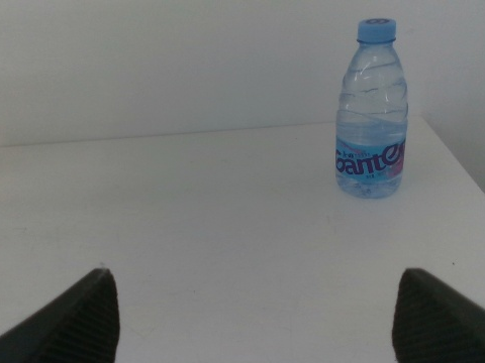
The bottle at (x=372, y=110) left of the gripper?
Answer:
No
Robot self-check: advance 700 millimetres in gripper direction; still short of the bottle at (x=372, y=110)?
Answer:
No
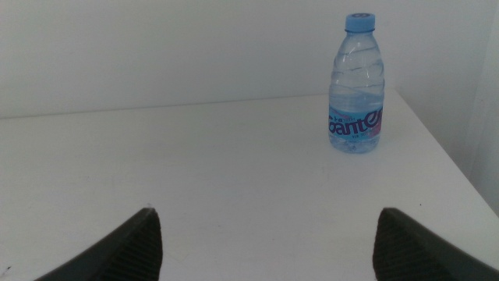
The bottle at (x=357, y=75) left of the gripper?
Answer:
No
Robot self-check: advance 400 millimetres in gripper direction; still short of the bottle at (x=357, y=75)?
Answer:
No
